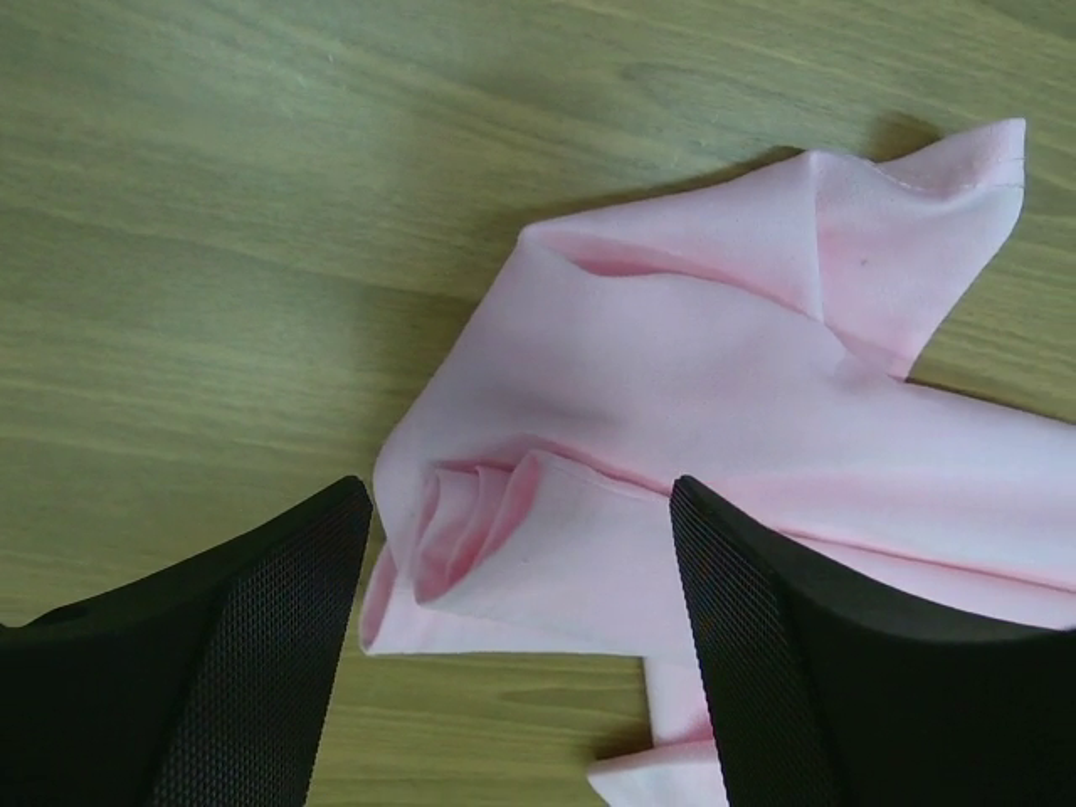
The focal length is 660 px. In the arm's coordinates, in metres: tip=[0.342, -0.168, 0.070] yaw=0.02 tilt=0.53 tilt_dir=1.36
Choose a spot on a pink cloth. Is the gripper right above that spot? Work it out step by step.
Pink cloth: at (727, 335)
Spot straight below the gripper: (504, 428)
Offset right in the image: about 0.059 m
Offset up in the image: about 0.025 m
Image right, in the arm's axes = (cos(yaw), sin(yaw)) = (cos(0.02), sin(0.02)) = (1.000, 0.020)
Image up, in the arm's axes = (-sin(yaw), cos(yaw)) = (-0.020, 1.000)
Move = offset right * image right + offset up * image up = 0.059 * (1.000, 0.020) + 0.025 * (-0.020, 1.000) = (0.058, 0.026) m
New position = tip + move = (0.342, -0.168) + (0.058, 0.026) = (0.400, -0.142) m
Length of the move = sqrt(0.058^2 + 0.026^2) = 0.064 m
Lined up (within 0.02 m)? 0.064 >= 0.02, so no
